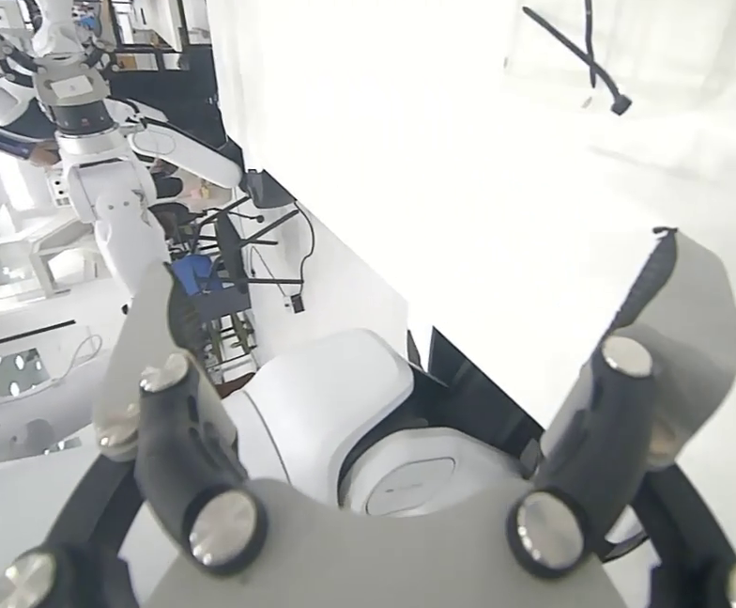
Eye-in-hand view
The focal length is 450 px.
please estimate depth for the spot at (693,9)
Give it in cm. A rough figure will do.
12 centimetres
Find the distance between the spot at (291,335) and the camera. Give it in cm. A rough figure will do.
392 centimetres
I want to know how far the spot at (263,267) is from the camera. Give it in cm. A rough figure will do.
389 centimetres
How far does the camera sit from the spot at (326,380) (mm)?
570 millimetres
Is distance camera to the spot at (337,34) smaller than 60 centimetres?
Yes
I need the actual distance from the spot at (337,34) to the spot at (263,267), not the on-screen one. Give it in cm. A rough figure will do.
368 centimetres
